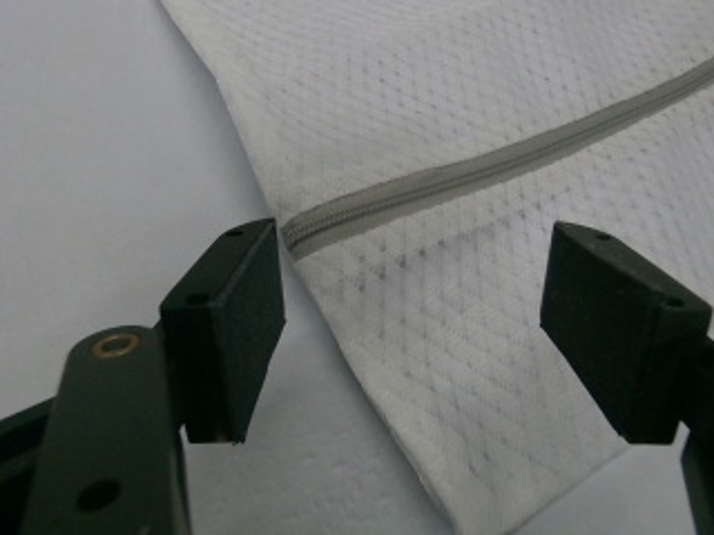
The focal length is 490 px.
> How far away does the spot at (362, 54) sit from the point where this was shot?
18 centimetres.
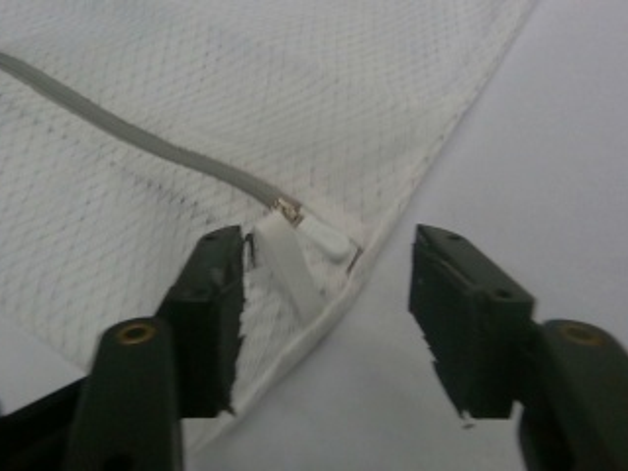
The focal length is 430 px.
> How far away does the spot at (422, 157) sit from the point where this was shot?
17 centimetres.
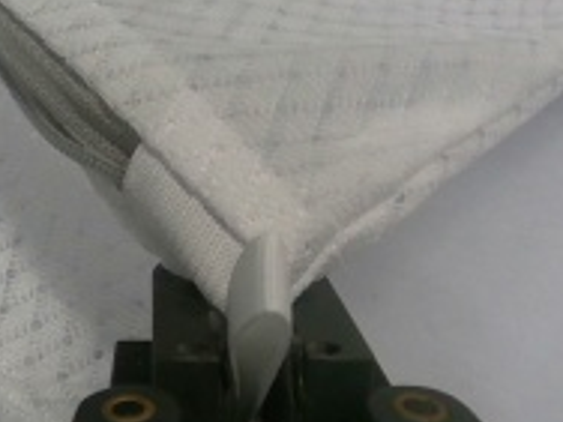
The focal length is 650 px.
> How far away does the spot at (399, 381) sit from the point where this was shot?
14 centimetres.
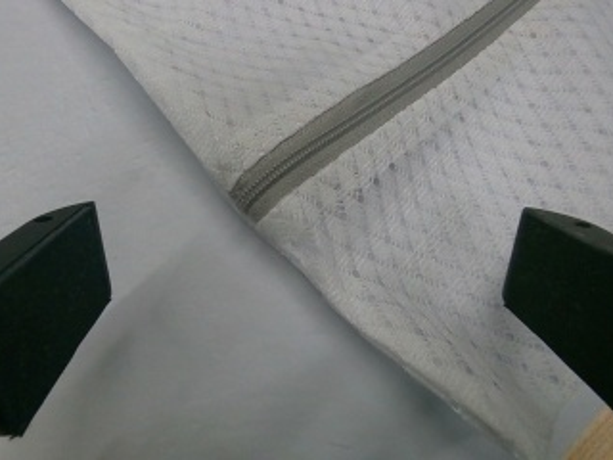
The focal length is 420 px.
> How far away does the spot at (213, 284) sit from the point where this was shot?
11 centimetres.
